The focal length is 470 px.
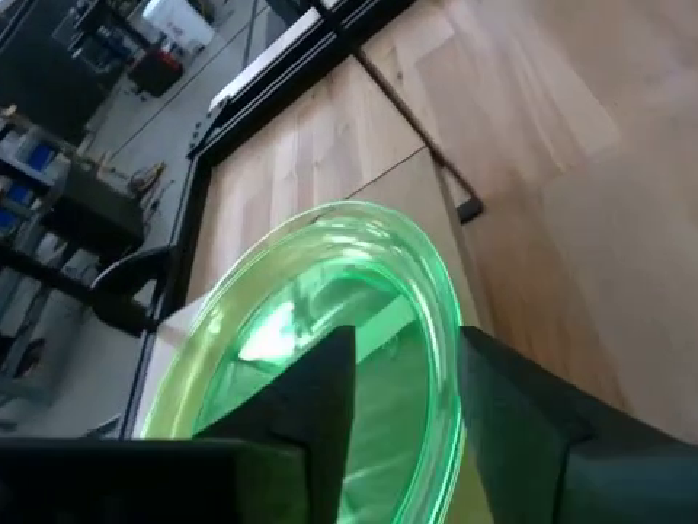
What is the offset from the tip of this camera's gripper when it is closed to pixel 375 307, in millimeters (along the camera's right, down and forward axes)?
(-5, -3, 65)

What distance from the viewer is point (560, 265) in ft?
0.619

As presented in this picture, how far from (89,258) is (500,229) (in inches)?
151.65

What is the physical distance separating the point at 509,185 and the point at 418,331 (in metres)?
0.109

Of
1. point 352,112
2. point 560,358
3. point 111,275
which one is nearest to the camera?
point 560,358

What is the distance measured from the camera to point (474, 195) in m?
0.237

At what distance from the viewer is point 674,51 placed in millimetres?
201

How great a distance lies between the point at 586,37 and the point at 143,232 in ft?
10.917

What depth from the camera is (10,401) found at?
3.233m

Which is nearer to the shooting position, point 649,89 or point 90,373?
point 649,89

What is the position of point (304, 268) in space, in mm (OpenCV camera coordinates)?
(-19, 3, 205)

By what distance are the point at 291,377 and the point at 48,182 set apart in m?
4.302

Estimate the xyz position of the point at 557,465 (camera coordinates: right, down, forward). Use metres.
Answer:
(0.027, 0.027, 0.060)

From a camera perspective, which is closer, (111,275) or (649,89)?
(649,89)

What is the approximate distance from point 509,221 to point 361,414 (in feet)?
0.381

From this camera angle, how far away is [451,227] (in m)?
0.169

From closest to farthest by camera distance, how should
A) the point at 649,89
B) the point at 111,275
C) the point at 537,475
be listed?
the point at 537,475
the point at 649,89
the point at 111,275

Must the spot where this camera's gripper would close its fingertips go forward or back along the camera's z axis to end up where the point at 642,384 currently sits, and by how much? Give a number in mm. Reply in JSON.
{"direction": "forward", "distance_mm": 39}

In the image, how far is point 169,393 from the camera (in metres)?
0.214

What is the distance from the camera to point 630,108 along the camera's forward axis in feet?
0.663

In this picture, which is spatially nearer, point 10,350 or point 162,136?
point 10,350

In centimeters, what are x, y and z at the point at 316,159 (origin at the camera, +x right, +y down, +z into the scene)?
(-2.5, -8.0, 37.1)

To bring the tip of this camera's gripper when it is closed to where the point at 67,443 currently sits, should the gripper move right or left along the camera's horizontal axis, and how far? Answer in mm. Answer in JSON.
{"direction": "left", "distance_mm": 36}

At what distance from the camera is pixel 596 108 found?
21.4cm

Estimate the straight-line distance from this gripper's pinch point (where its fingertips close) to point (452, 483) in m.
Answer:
0.038

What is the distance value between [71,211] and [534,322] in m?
3.297

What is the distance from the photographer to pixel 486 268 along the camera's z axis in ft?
0.697
